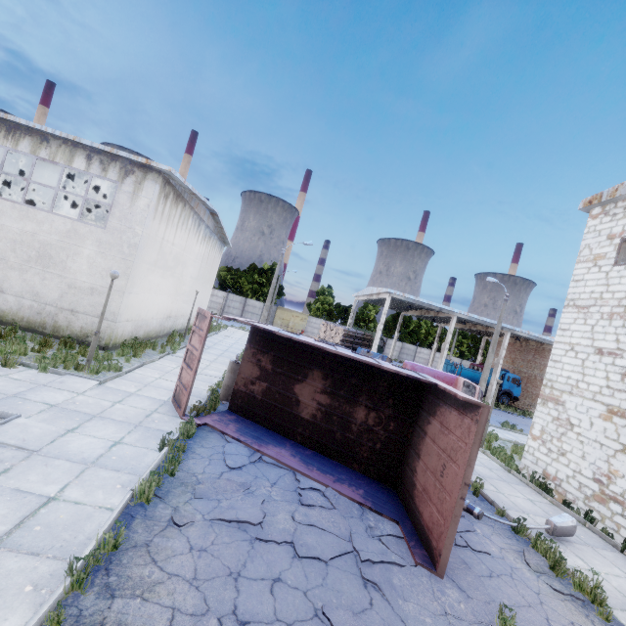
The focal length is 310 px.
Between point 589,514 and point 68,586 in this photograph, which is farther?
point 589,514

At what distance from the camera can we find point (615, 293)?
1077 cm

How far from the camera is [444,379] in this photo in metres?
9.55

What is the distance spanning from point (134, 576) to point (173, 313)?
18.0 meters

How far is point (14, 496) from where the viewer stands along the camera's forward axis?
15.1ft

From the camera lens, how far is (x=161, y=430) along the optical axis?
7855mm

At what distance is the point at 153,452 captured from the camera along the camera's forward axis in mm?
6812

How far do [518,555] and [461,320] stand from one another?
3412 centimetres

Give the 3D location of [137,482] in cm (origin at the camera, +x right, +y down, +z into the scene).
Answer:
(-309, 299, 551)

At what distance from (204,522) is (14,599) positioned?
236cm

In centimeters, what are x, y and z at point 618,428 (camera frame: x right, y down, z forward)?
(936, 355, 959)

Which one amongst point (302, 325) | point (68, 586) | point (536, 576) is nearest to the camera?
point (68, 586)

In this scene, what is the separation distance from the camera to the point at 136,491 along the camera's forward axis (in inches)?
211

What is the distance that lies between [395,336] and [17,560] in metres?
42.8

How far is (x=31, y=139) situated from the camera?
12.7m

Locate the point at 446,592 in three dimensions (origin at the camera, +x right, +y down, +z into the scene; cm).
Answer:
(219, 458, 513)

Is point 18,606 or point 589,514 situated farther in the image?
point 589,514

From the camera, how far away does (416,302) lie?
30250 millimetres

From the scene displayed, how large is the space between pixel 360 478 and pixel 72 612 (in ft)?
19.9

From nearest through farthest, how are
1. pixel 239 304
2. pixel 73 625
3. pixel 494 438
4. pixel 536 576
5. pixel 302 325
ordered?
pixel 73 625, pixel 536 576, pixel 494 438, pixel 239 304, pixel 302 325

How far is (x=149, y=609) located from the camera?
143 inches

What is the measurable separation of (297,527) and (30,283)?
14233 millimetres

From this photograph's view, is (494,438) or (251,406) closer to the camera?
(251,406)
